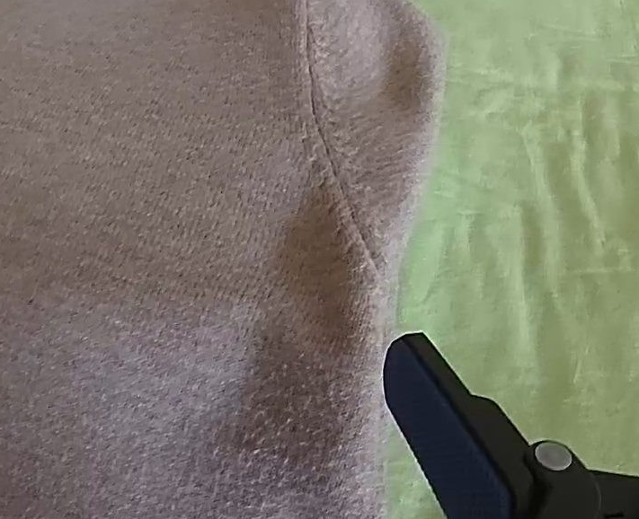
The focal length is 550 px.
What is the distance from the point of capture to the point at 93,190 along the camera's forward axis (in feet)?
0.578

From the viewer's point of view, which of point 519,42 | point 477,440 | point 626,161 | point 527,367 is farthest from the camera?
point 519,42

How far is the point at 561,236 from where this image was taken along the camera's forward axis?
0.792ft

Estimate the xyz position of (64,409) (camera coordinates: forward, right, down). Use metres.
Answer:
(0.153, -0.075, 0.048)

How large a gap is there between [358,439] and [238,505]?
39 mm

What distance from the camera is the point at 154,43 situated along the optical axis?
219 millimetres

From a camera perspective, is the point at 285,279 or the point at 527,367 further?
the point at 527,367

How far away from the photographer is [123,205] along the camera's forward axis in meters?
0.176

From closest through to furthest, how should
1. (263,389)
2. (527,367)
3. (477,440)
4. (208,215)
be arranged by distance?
(477,440) < (263,389) < (208,215) < (527,367)

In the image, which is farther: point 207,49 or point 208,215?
point 207,49

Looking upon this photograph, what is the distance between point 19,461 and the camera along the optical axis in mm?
145

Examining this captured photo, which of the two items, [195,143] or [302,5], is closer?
[195,143]

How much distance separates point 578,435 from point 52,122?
0.234 m

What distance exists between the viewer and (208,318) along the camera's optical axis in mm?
164

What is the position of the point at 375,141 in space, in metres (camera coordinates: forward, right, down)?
(0.198, 0.021, -0.042)

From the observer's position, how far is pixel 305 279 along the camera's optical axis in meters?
0.173

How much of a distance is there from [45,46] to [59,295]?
11.8 centimetres

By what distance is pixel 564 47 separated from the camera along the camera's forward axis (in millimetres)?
305

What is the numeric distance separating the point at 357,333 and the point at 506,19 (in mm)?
249

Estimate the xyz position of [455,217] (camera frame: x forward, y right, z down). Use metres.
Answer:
(0.245, 0.062, -0.017)

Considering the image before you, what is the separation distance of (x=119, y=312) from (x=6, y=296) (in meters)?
0.040

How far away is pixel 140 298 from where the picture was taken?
0.536ft

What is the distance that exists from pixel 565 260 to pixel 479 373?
2.69 inches
